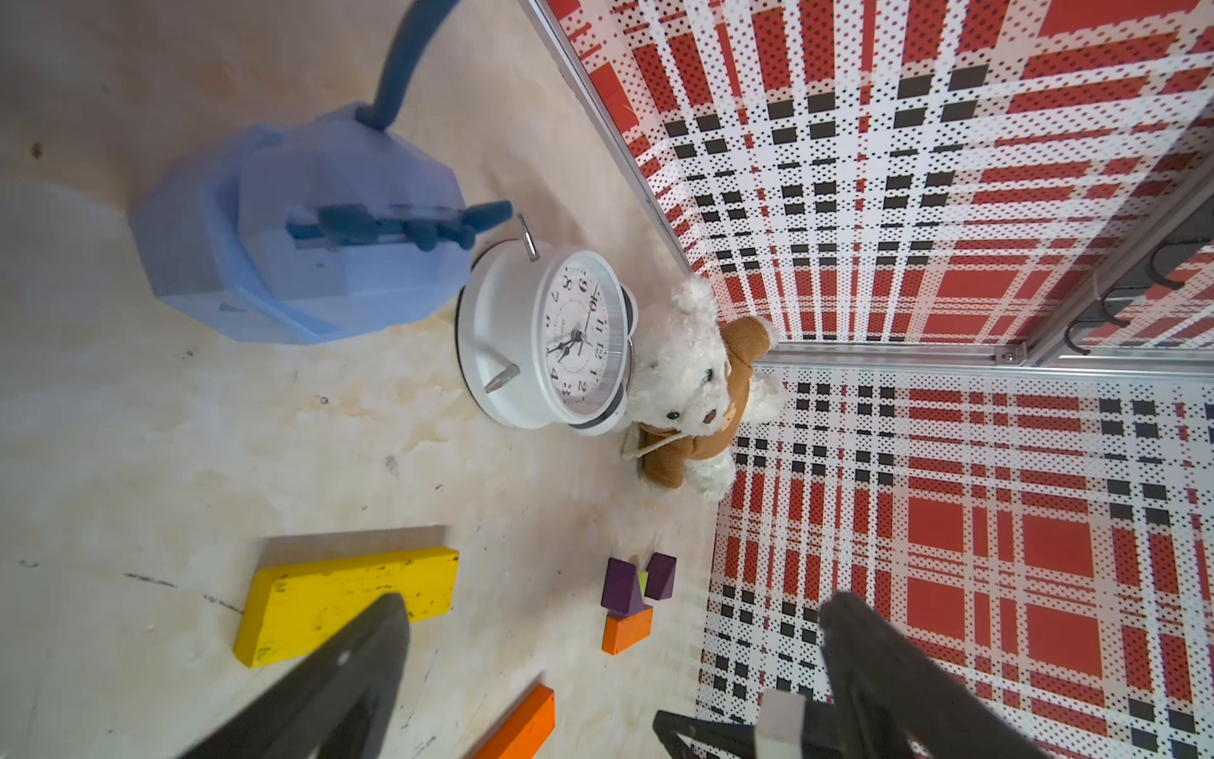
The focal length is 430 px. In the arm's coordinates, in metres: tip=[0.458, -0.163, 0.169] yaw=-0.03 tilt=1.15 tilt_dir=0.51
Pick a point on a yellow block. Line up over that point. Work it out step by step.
Yellow block: pixel (305, 599)
Spot straight below the gripper: (268, 522)
Gap right in the picture ≈ 0.008 m
Gap up in the picture ≈ -0.028 m
Picture right, in the arm's axes = (cos(yaw), sin(yaw)) = (cos(-0.03), sin(-0.03)) = (1.000, -0.030)
Picture up, in the arm's axes = (-sin(yaw), cos(yaw)) = (0.030, 1.000)
Move = gap right · picture right + gap up · picture up = 0.008 · (1.000, -0.030) + (-0.028) · (0.030, 1.000) = (0.007, -0.028) m
Goal = tip + move = (0.458, -0.163) + (0.007, -0.028) = (0.465, -0.191) m
Length of the move = √(0.007² + (-0.028)²) = 0.029 m
Already lined up (within 0.02 m)? 0.029 ≥ 0.02, so no
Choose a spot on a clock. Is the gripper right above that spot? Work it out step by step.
Clock: pixel (545, 312)
Spot straight below the gripper: (268, 522)
Gap right in the picture ≈ 0.096 m
Gap up in the picture ≈ 0.085 m
Picture right, in the arm's axes = (cos(yaw), sin(yaw)) = (cos(-0.03), sin(-0.03)) = (1.000, -0.030)
Picture up, in the arm's axes = (-sin(yaw), cos(yaw)) = (0.030, 1.000)
Move = gap right · picture right + gap up · picture up = 0.096 · (1.000, -0.030) + 0.085 · (0.030, 1.000) = (0.099, 0.082) m
Goal = tip + move = (0.458, -0.163) + (0.099, 0.082) = (0.557, -0.081) m
Length of the move = √(0.099² + 0.082²) = 0.129 m
Lined up (within 0.02 m)? 0.129 ≥ 0.02, so no
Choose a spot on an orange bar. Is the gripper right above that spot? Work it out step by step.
Orange bar: pixel (626, 630)
Spot straight below the gripper: (268, 522)
Gap right in the picture ≈ 0.298 m
Gap up in the picture ≈ -0.176 m
Picture right, in the arm's axes = (cos(yaw), sin(yaw)) = (cos(-0.03), sin(-0.03)) = (1.000, -0.030)
Picture up, in the arm's axes = (-sin(yaw), cos(yaw)) = (0.030, 1.000)
Move = gap right · picture right + gap up · picture up = 0.298 · (1.000, -0.030) + (-0.176) · (0.030, 1.000) = (0.293, -0.185) m
Goal = tip + move = (0.458, -0.163) + (0.293, -0.185) = (0.751, -0.348) m
Length of the move = √(0.293² + (-0.185)²) = 0.347 m
Lined up (within 0.02 m)? 0.347 ≥ 0.02, so no
